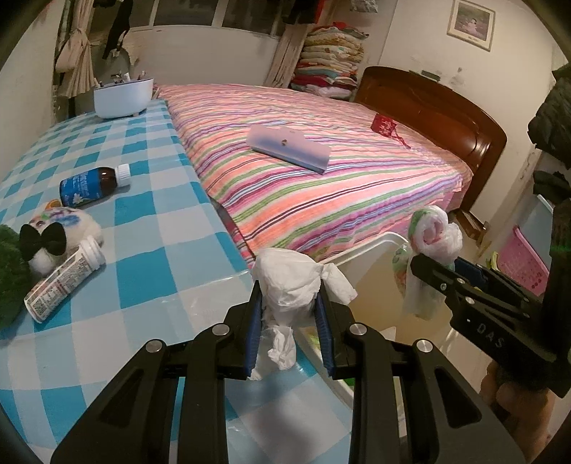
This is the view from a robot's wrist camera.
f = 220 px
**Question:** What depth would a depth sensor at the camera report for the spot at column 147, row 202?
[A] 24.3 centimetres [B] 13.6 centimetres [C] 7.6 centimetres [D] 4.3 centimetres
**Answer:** A

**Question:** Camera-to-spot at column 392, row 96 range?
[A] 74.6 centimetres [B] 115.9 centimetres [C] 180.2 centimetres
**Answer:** C

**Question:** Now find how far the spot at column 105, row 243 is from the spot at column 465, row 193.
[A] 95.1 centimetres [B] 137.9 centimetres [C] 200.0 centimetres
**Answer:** C

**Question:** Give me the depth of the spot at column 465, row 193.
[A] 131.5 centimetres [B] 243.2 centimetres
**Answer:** A

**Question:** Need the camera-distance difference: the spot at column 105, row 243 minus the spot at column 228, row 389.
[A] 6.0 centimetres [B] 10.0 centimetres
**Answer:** A

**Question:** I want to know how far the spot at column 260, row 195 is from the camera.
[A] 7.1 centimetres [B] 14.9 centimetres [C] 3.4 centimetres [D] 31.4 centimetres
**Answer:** D

